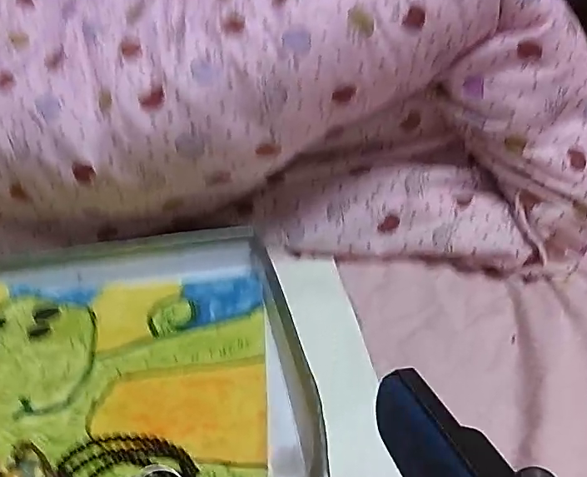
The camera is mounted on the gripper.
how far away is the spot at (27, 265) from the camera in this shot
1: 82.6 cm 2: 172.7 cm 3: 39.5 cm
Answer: 3: 39.5 cm
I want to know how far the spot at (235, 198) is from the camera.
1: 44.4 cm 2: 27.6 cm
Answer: 1: 44.4 cm
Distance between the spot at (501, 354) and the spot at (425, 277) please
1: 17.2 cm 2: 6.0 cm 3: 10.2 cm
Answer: 3: 10.2 cm
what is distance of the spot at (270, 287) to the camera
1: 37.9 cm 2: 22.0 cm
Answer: 1: 37.9 cm
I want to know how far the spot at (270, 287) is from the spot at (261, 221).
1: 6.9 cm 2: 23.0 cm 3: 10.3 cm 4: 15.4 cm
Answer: 3: 10.3 cm
